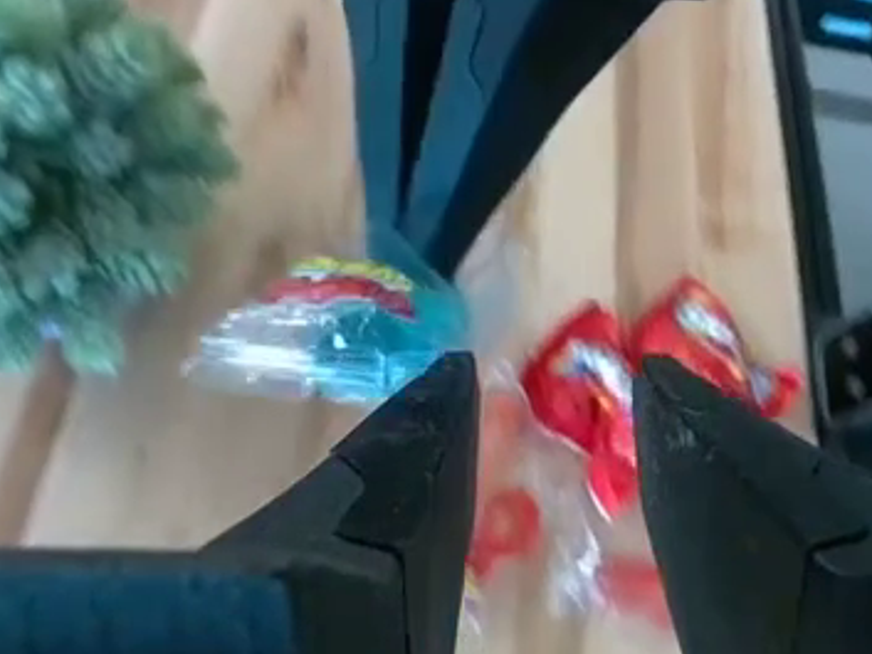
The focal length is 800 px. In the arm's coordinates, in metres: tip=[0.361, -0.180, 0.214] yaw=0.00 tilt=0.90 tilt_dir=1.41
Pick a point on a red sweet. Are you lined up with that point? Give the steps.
Red sweet: at (574, 373)
Going straight down, the gripper lands at: (408, 604)
Gap right in the picture ≈ 0.063 m
Gap up in the picture ≈ 0.088 m
Picture right, in the arm's axes = (cos(yaw), sin(yaw)) = (cos(0.00), sin(0.00)) = (1.000, 0.000)
Picture up, in the arm's axes = (-sin(yaw), cos(yaw)) = (0.000, 1.000)
Move = gap right × picture right + gap up × picture up = 0.063 × (1.000, 0.000) + 0.088 × (0.000, 1.000) = (0.063, 0.088) m
Goal = tip + move = (0.361, -0.180) + (0.063, 0.088) = (0.424, -0.092) m
Length of the move = √(0.063² + 0.088²) = 0.108 m
Lined up (within 0.02 m)? 0.108 ≥ 0.02, so no
